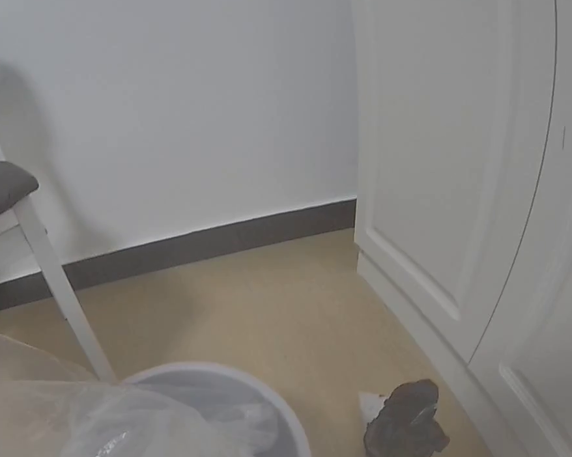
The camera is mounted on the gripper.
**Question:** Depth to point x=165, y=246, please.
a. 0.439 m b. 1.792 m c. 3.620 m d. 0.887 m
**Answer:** d. 0.887 m

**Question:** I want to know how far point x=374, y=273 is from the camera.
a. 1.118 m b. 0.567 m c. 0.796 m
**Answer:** c. 0.796 m

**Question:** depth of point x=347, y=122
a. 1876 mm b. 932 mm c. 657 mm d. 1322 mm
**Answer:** b. 932 mm

